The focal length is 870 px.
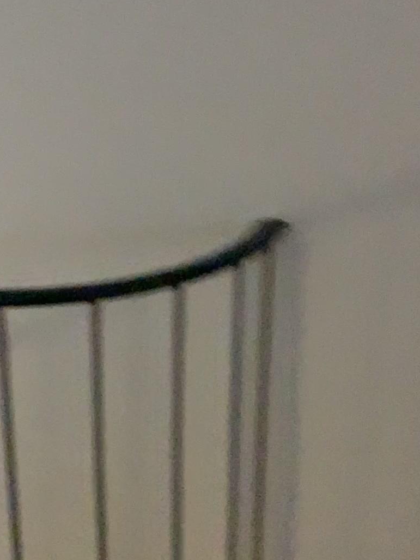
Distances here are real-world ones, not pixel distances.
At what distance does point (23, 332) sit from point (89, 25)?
630 mm

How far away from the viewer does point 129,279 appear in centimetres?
165

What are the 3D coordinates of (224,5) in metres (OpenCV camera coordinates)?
(0.02, -0.46, 1.43)

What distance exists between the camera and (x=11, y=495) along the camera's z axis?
1.37 meters

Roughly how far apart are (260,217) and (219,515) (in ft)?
2.15

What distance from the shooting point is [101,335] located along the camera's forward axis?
1711mm

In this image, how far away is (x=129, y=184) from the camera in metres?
1.59

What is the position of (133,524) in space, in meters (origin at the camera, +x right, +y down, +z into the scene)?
(-0.16, 0.53, 1.88)

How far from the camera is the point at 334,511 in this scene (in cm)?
174

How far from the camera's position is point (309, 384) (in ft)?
5.43

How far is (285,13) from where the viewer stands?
142cm

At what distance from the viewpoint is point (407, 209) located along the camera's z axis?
1.49 m

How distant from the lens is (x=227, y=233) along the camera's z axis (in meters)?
1.58

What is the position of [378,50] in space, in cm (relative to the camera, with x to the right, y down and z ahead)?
(27, -37, 141)
